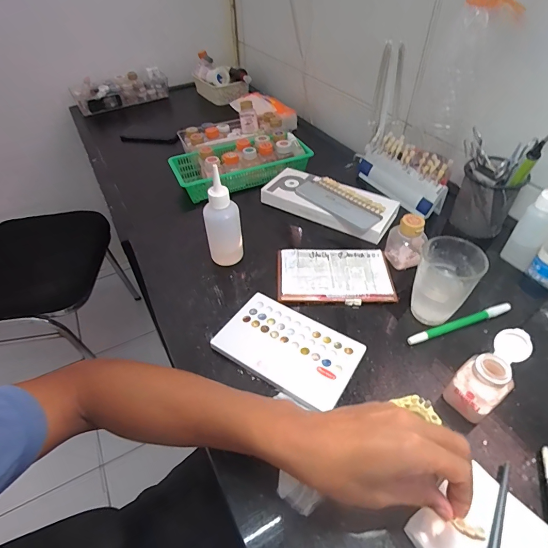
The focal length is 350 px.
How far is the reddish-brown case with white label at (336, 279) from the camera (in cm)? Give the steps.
Edges: (276, 276), (390, 276)
Actual span across the line of sight ~ 15.7 cm
Span in pixels = 390 - 276 = 114 px
Distance from the camera = focal length * actual span / span in pixels = 350 * 15.7 / 114 = 48.2 cm
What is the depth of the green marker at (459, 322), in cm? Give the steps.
Edges: (407, 341), (511, 306)
Actual span across the line of sight ~ 13.4 cm
Span in pixels = sqrt((511 - 407)**2 + (341 - 306)**2) = 110 px
Distance from the camera = focal length * actual span / span in pixels = 350 * 13.4 / 110 = 42.6 cm
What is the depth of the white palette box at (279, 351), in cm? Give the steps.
Edges: (230, 318), (348, 383)
Actual span across the line of sight ~ 15.6 cm
Span in pixels = sqrt((348 - 230)**2 + (383 - 318)**2) = 135 px
Distance from the camera = focal length * actual span / span in pixels = 350 * 15.6 / 135 = 40.4 cm
